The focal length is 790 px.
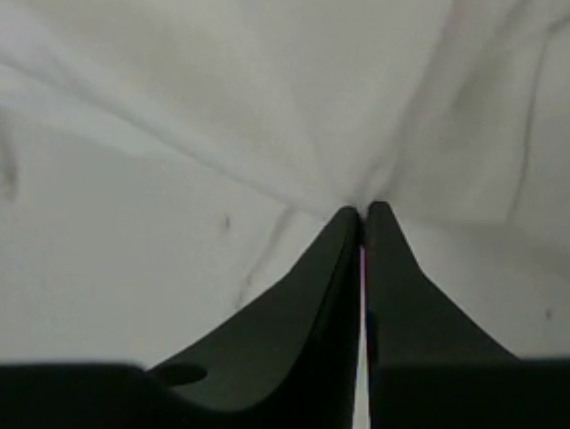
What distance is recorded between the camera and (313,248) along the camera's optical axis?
0.404ft

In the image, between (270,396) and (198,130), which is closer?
(270,396)

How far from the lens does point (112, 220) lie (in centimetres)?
29.4

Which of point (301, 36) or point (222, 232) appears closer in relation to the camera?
point (301, 36)

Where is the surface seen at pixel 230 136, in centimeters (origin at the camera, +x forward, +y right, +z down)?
(23.4, -1.6, -2.3)

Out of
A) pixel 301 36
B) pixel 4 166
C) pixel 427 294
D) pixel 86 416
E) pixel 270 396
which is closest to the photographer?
pixel 86 416

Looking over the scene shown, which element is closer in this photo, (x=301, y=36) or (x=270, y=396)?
(x=270, y=396)

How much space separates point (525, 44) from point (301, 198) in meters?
0.07

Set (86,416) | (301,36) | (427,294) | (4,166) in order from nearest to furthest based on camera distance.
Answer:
(86,416)
(427,294)
(301,36)
(4,166)

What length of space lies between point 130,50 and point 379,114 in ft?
0.29

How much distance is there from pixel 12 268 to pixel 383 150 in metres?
0.20

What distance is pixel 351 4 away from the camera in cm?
20.5

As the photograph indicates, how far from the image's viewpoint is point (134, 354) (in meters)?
0.30

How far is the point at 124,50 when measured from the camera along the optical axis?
0.25 meters

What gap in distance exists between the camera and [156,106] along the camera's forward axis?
246mm

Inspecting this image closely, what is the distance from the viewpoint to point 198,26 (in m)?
0.24

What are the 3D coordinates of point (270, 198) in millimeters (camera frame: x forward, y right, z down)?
(241, -4, -5)

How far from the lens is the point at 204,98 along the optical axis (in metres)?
0.24

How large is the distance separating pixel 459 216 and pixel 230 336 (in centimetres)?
12.1

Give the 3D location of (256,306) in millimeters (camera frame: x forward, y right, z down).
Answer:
(100, -3, 11)

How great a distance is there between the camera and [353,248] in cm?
12.5

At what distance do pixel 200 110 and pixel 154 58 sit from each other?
24mm

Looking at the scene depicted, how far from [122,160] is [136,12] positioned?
0.190 ft
